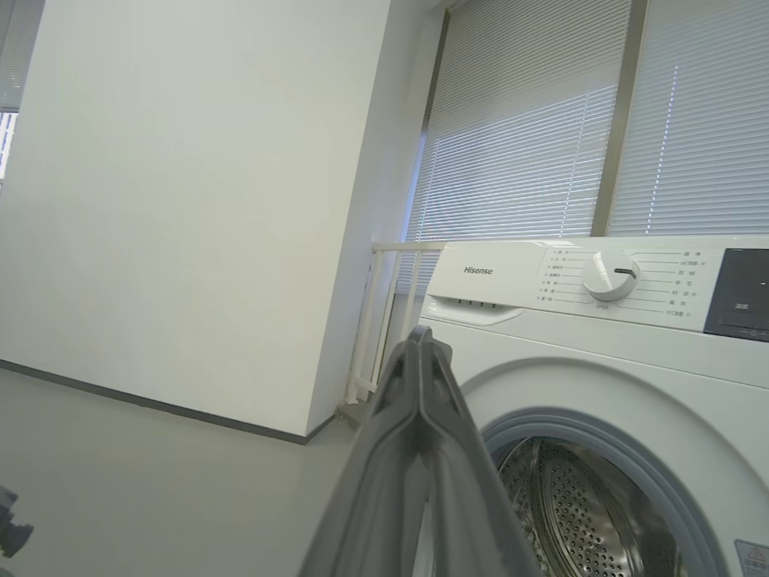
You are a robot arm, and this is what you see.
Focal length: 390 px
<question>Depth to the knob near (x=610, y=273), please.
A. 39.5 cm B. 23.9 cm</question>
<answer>A. 39.5 cm</answer>
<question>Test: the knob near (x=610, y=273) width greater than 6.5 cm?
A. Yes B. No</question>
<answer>B. No</answer>
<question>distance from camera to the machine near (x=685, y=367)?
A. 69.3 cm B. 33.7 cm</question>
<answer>B. 33.7 cm</answer>
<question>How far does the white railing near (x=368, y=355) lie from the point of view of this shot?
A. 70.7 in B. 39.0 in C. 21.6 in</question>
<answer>A. 70.7 in</answer>
